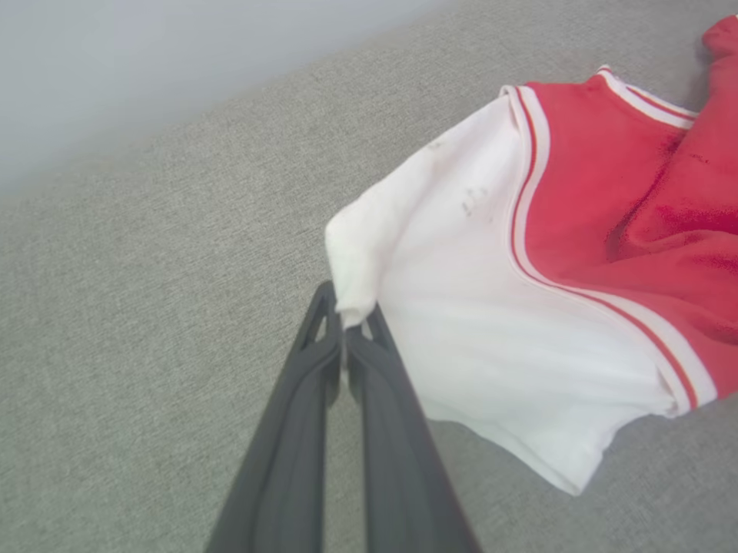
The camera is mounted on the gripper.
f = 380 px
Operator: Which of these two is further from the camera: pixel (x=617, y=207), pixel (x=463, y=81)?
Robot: Pixel (x=463, y=81).
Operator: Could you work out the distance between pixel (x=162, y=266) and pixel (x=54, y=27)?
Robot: ~25.5 centimetres.
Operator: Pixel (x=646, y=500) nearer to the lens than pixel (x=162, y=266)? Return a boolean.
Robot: True
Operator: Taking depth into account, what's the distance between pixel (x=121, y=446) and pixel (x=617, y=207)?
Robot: ~28.3 centimetres.
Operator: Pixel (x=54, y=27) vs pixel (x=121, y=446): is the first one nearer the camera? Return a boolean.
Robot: False
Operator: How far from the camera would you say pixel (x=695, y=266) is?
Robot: ~17.3 centimetres.
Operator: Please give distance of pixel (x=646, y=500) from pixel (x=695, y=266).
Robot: ~10.7 centimetres.
